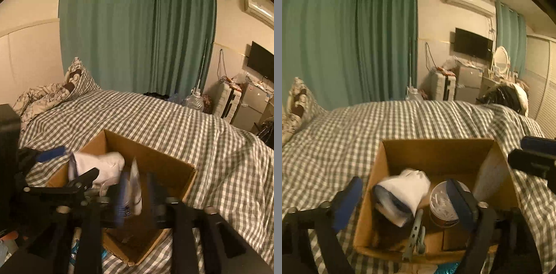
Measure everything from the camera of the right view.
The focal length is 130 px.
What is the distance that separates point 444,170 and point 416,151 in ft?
0.277

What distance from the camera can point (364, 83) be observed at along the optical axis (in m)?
1.860

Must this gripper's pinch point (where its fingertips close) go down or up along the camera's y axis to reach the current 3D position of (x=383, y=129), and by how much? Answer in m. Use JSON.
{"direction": "up", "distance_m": 0.068}

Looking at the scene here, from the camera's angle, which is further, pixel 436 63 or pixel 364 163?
pixel 436 63

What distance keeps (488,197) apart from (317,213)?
265 mm

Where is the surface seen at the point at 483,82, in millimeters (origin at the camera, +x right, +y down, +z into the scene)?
(1088, -903, 1803)

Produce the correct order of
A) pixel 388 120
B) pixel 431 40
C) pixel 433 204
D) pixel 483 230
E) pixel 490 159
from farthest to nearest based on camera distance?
pixel 431 40 → pixel 388 120 → pixel 490 159 → pixel 433 204 → pixel 483 230

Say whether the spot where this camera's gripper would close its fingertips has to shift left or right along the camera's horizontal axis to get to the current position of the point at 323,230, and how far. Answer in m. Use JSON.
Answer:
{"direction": "left", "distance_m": 0.036}

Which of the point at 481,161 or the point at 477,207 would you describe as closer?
the point at 477,207

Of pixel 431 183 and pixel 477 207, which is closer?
pixel 477 207

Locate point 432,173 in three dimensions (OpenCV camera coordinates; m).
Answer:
(0.030, 0.082, 0.281)

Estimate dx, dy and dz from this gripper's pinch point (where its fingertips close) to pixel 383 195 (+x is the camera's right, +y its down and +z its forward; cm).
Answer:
(-3.2, 3.8, 3.2)

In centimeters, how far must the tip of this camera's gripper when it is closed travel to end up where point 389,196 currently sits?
5.6

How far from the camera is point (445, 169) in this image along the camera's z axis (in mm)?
271

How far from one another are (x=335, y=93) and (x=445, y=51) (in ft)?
5.565

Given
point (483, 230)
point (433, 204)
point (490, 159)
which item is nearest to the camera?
point (483, 230)

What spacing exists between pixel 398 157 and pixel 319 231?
20.4 centimetres

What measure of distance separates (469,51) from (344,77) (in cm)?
190.5

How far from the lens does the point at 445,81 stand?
161.3 centimetres

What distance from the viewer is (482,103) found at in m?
1.375

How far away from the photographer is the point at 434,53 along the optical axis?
173.5cm

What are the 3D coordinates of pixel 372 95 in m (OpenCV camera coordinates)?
(-0.787, -0.729, 2.074)

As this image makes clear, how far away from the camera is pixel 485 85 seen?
5.863 ft

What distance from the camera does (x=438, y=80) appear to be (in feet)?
5.242

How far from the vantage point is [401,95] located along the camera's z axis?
214.3cm

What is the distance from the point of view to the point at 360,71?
67.55 inches

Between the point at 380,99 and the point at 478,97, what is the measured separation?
164.5 cm
